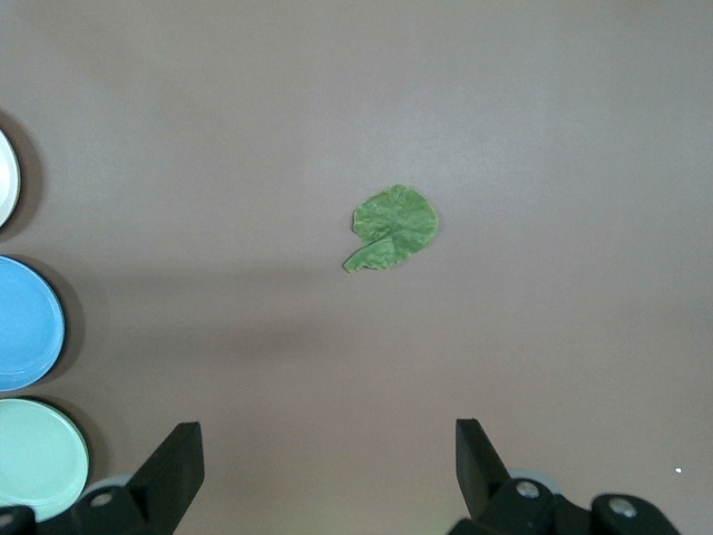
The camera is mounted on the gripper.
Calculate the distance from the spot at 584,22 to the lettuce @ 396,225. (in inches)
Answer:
around 14.4 in
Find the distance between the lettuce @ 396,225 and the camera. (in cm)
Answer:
around 60.5 cm
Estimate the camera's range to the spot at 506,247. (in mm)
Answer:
around 612 mm
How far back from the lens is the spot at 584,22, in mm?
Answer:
around 567 mm
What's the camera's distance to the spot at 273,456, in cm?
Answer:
around 66.0 cm
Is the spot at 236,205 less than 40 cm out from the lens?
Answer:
no
